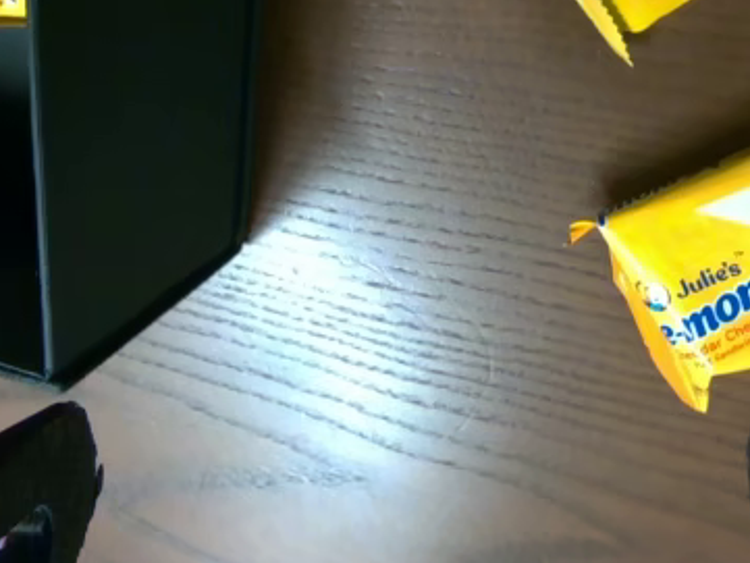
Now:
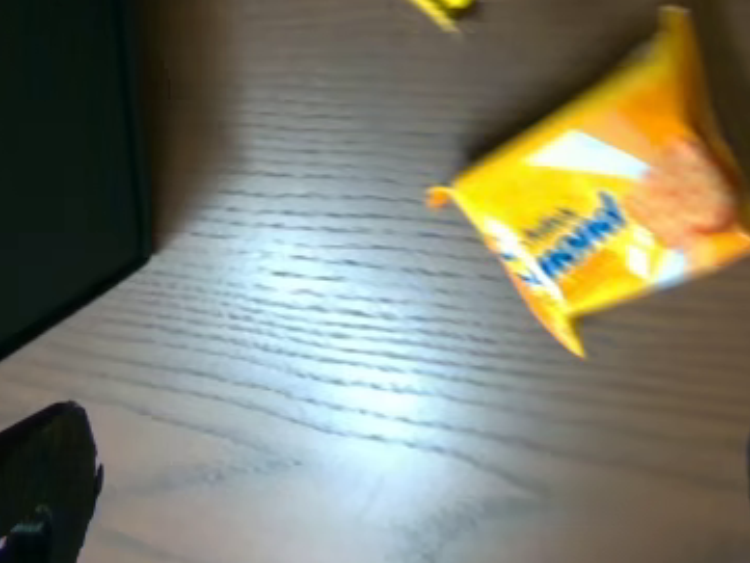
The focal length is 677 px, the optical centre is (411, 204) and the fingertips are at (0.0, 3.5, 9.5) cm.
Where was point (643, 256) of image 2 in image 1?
out of view
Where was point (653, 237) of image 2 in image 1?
out of view
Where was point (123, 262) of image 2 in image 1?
[211, 258]
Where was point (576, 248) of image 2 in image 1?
[736, 308]
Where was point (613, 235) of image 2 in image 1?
out of view
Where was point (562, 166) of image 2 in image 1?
[734, 218]
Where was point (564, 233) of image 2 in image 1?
[726, 291]
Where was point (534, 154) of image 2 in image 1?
[709, 204]
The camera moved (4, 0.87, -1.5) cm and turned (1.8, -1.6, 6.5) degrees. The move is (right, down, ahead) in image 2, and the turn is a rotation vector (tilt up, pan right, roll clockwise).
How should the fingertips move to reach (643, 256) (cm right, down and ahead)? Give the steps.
Match in image 1: out of view, so can't triangulate
Depth by eye: about 16.2 cm
Right of the camera = (x - centre x) * depth / focal length = (643 - 411) * 16.2 / 677 = 5.6 cm
Down from the camera = (y - centre y) * depth / focal length = (256 - 204) * 16.2 / 677 = 1.2 cm
From the fingertips = (right, down, depth) - fingertips = (5.6, 1.2, 16.2) - (0.0, 3.5, 9.5) = (5.6, -2.3, 6.7) cm
Would closing now pinch that exact spot? no
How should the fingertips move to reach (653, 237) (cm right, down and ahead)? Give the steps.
Match in image 1: out of view, so can't triangulate
Depth by eye: about 15.9 cm
Right of the camera = (x - centre x) * depth / focal length = (653 - 411) * 15.9 / 677 = 5.7 cm
Down from the camera = (y - centre y) * depth / focal length = (237 - 204) * 15.9 / 677 = 0.8 cm
From the fingertips = (right, down, depth) - fingertips = (5.7, 0.8, 15.9) - (0.0, 3.5, 9.5) = (5.7, -2.7, 6.4) cm
Would closing now pinch that exact spot? no
